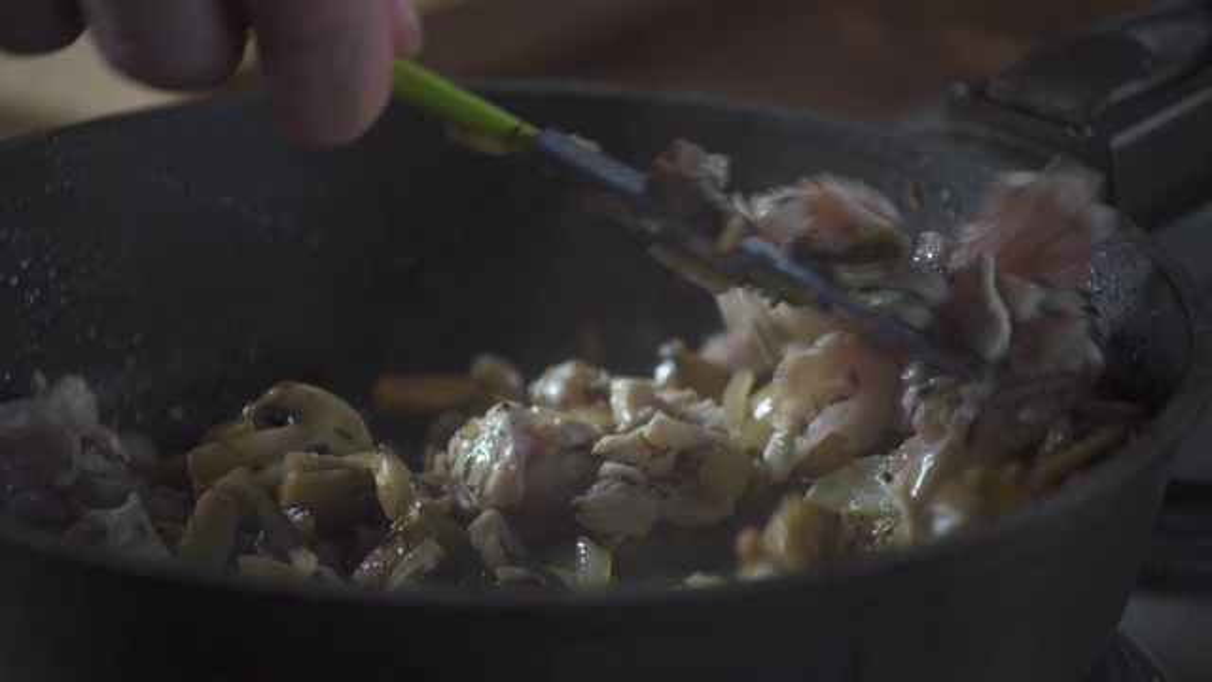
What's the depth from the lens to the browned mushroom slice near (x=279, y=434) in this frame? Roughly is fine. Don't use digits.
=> fifty-four centimetres
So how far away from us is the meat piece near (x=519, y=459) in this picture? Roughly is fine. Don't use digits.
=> fifty-two centimetres
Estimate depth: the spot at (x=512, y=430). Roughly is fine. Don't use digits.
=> fifty-three centimetres
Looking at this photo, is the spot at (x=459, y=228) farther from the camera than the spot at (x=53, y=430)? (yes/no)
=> yes
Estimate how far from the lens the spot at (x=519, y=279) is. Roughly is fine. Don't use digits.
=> sixty-three centimetres
